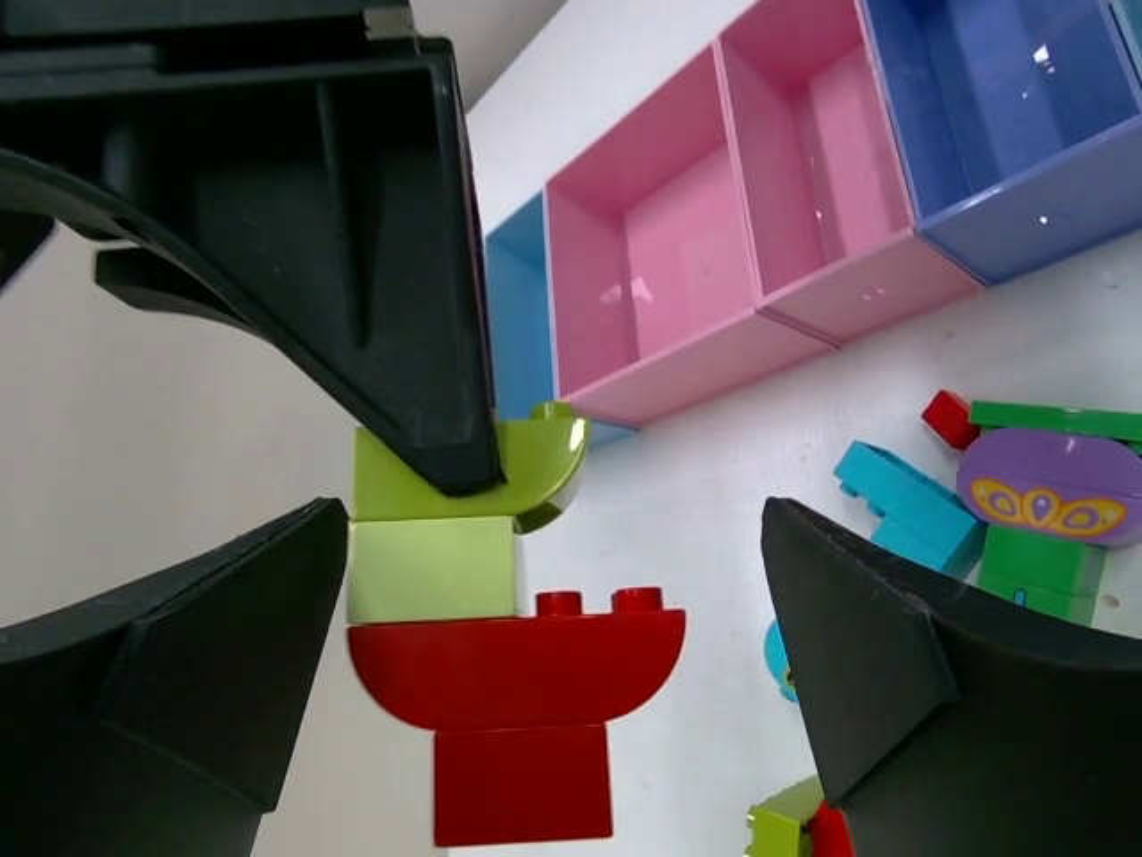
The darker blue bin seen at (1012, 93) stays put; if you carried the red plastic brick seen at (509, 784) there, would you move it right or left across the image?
right
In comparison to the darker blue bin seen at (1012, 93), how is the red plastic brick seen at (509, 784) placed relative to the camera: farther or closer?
closer
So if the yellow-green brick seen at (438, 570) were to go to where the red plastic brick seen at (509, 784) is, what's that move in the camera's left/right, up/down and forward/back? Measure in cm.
right by 1.4 centimeters, down by 3.3 centimeters and back by 1.2 centimeters
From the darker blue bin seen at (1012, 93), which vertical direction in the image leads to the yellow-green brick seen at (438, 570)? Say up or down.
down
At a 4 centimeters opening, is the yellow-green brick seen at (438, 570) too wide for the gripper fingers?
no
